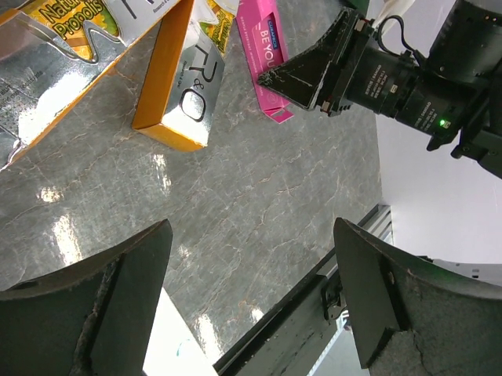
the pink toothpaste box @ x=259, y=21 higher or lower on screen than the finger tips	Higher.
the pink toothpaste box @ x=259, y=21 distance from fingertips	28.1 centimeters.
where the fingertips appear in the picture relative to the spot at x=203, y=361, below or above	Above.
